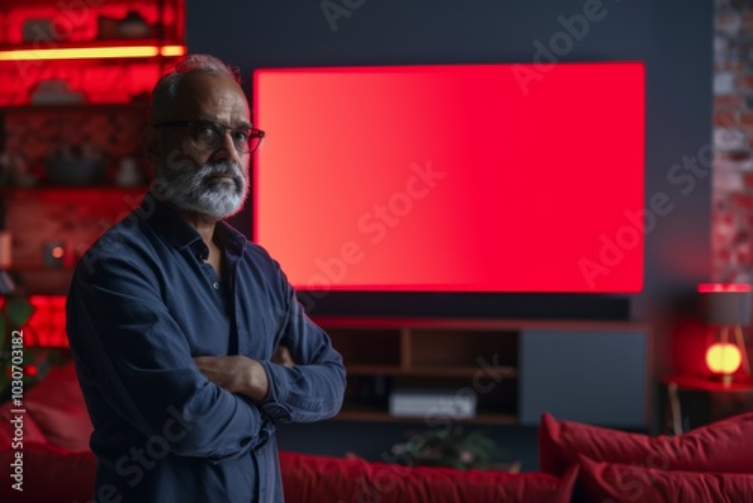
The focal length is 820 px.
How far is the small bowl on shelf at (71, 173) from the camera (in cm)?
447.3
